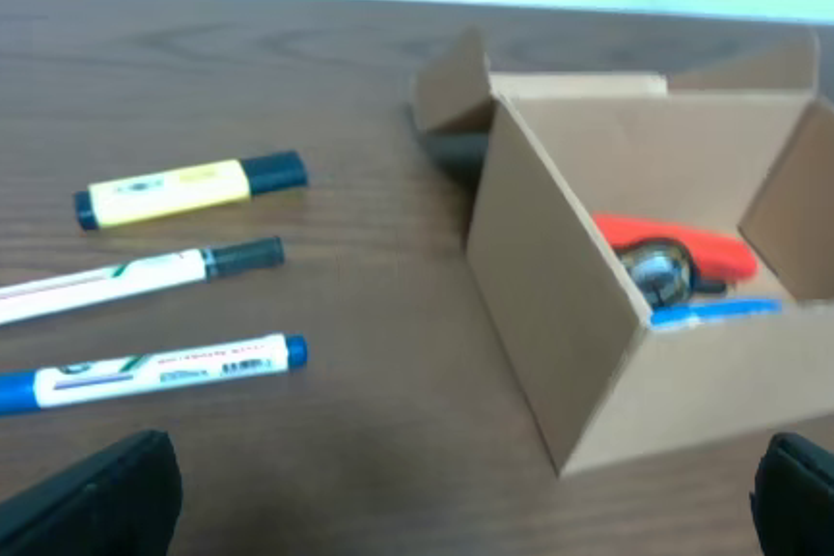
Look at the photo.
The lateral move that lines the hand up with the blue marker at 29,390 is 16 centimetres left.
From the fingertips, the distance to the yellow highlighter at 124,199 comes to 28 centimetres.
Laterally, the box at 717,149 lies away from the gripper tips by 14 centimetres right.
The axial distance from the jaws to the box at 717,149 is 26 centimetres.
The forward distance from the fingertips along the gripper's axis to the blue marker at 29,390 is 11 centimetres.
